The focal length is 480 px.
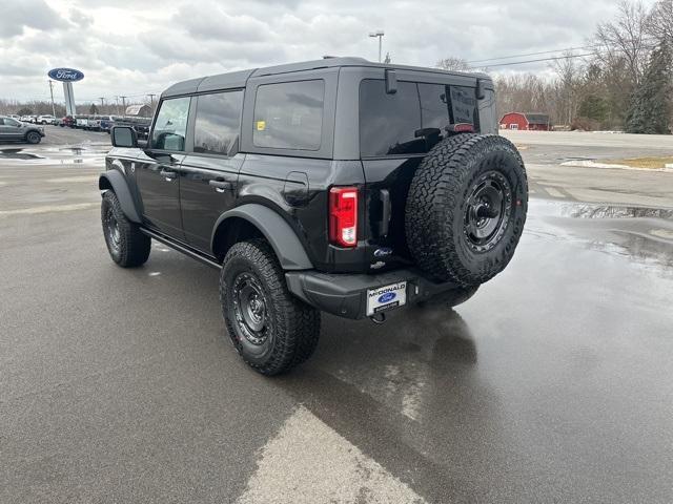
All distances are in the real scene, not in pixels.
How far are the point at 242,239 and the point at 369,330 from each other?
133cm

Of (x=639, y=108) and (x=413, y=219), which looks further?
(x=639, y=108)

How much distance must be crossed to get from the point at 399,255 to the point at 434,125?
3.07ft

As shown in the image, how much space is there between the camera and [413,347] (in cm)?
381

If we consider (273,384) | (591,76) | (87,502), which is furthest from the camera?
(591,76)

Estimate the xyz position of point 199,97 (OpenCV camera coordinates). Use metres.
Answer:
(-1.15, -1.30, 4.06)

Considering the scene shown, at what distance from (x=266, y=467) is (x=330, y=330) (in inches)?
68.1

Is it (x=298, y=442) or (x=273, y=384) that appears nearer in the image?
(x=298, y=442)

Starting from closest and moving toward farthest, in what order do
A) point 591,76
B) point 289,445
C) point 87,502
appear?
point 87,502, point 289,445, point 591,76

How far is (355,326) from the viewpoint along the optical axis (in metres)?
4.20

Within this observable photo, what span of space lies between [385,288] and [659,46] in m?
65.5

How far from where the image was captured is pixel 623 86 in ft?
189

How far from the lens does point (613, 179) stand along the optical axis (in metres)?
14.6

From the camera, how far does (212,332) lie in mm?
4027

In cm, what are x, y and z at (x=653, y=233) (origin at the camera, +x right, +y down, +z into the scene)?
(482, -28, 734)

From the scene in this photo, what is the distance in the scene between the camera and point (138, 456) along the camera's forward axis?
2.52 m

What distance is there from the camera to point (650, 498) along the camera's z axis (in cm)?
225

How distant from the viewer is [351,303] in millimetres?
2770

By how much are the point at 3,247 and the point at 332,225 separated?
19.6 ft

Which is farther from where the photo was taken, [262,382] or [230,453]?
[262,382]

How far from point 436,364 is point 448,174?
1.48 m

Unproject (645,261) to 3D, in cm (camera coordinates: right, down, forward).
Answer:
(379, 12, 593)

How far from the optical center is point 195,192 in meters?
3.94
